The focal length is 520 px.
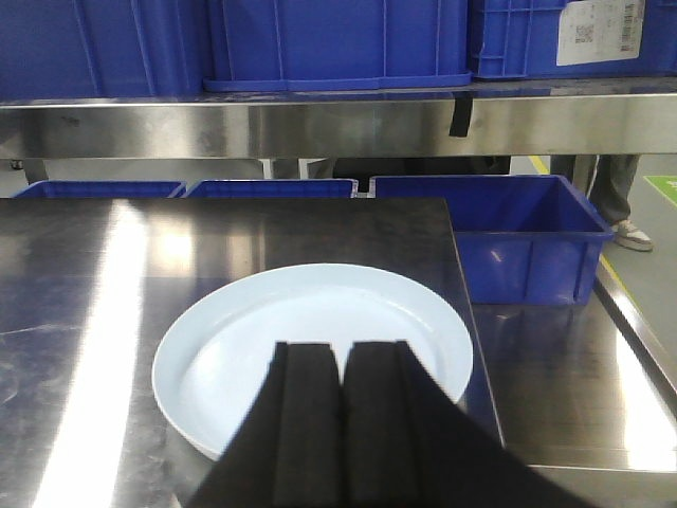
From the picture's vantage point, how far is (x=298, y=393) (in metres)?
0.093

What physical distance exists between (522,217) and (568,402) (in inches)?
19.90

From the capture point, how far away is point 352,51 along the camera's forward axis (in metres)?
0.672

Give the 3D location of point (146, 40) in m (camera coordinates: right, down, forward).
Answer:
(-0.215, -0.219, 0.593)

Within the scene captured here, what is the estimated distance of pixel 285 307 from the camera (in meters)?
0.380

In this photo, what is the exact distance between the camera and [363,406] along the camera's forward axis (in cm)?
9.0

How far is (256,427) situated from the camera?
0.084 m

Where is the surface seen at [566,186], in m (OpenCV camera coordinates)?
(0.493, -0.107, 1.141)

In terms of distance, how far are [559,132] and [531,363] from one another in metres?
0.568

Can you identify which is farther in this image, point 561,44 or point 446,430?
point 561,44

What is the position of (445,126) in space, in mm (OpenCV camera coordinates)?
(106, -108, 519)

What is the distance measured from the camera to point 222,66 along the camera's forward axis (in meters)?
0.697

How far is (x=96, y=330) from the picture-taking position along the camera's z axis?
368mm

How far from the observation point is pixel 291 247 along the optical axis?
466 mm

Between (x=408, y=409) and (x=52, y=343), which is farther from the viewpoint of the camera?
(x=52, y=343)

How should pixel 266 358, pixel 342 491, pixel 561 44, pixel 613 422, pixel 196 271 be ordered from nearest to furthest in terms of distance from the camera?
pixel 342 491 → pixel 266 358 → pixel 196 271 → pixel 561 44 → pixel 613 422

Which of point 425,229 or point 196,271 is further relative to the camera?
point 425,229

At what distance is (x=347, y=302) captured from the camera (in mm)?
383

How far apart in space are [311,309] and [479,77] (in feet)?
1.460

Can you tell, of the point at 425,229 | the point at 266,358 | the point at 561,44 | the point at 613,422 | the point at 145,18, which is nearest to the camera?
the point at 266,358

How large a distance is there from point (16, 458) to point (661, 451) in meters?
0.815

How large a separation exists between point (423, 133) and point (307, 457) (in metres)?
0.475

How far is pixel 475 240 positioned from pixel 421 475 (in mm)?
986
